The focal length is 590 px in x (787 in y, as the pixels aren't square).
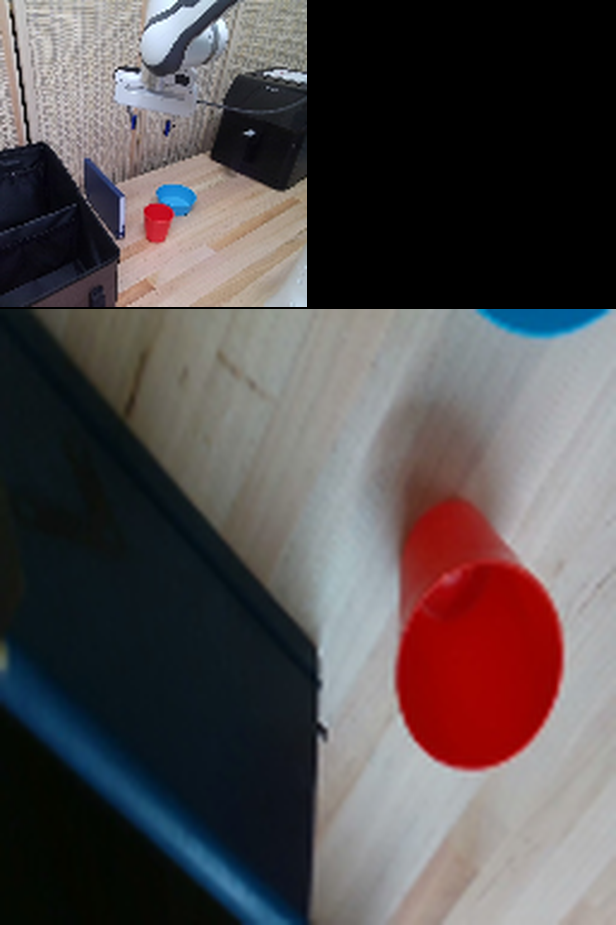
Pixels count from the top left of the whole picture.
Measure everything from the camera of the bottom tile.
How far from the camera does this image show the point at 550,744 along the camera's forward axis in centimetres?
37.1

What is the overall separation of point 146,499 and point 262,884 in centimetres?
15.3

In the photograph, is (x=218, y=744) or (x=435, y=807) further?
(x=435, y=807)

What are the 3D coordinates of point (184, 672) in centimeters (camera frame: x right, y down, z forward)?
(-4.8, 1.7, 23.0)

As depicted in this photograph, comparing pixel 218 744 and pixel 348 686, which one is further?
pixel 348 686

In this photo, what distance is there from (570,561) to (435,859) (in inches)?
6.81

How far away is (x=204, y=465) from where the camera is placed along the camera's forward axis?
1.056 feet

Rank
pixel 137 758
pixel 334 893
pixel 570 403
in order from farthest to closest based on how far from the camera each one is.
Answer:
pixel 334 893, pixel 570 403, pixel 137 758

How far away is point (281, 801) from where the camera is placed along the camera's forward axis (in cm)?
23.2

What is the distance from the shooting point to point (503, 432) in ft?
1.011

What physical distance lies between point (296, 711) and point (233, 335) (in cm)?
14.4

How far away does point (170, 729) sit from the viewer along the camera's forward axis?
8.01 inches

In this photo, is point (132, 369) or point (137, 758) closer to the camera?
point (137, 758)

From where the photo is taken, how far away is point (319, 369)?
11.92 inches

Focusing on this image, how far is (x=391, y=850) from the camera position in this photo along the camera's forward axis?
1.322 feet

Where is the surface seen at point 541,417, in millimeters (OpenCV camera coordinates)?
(119, -76, 306)

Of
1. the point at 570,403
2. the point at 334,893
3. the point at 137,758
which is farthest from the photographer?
the point at 334,893

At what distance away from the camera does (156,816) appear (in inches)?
7.34

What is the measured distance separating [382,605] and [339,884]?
16.3cm

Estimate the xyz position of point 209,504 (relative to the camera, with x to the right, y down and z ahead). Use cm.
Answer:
(-5.5, -4.6, 32.8)

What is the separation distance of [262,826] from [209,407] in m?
0.173

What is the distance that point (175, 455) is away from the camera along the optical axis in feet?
1.049

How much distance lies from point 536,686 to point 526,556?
9.4 centimetres
